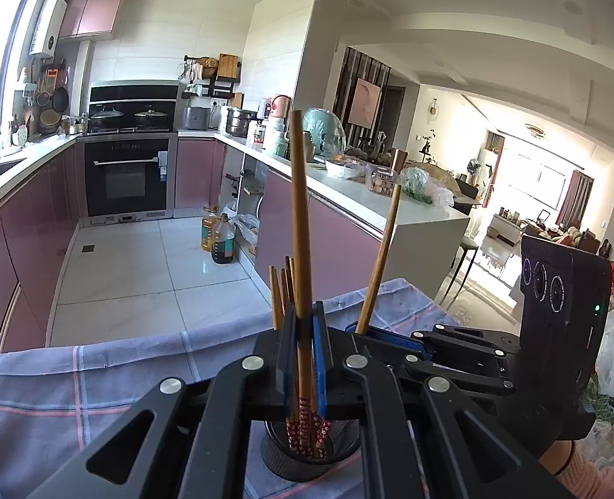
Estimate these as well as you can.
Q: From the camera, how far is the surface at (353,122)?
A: ~3.47 meters
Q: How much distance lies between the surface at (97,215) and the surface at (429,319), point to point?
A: ~2.43 meters
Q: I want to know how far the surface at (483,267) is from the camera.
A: ~3.42 meters
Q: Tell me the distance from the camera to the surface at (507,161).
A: ~4.30 meters
